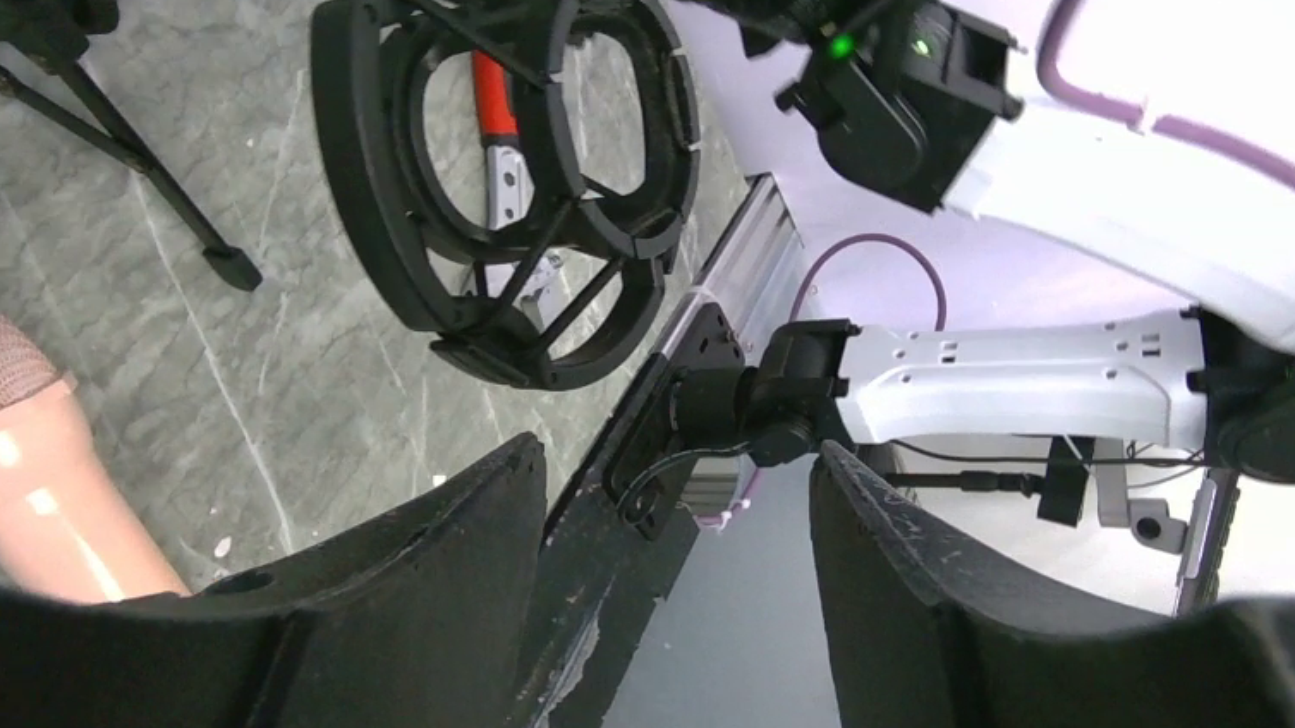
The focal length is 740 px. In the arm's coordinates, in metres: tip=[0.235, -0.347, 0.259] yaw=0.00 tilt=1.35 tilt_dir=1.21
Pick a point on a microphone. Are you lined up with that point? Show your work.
Microphone: at (64, 538)
Spot straight below the gripper: (148, 495)
Gap right in the picture ≈ -0.033 m
Gap up in the picture ≈ -0.017 m
Picture right, in the arm's axes = (cos(yaw), sin(yaw)) = (cos(0.00), sin(0.00)) = (1.000, 0.000)
Picture up, in the arm's axes = (-sin(yaw), cos(yaw)) = (0.000, 1.000)
Move = gap right * picture right + gap up * picture up = -0.033 * (1.000, 0.000) + (-0.017) * (0.000, 1.000) = (-0.033, -0.017) m
Goal = tip + move = (0.235, -0.347) + (-0.033, -0.017) = (0.202, -0.364) m
Length of the move = sqrt((-0.033)^2 + (-0.017)^2) = 0.037 m
Lined up (within 0.02 m)? 0.037 >= 0.02, so no
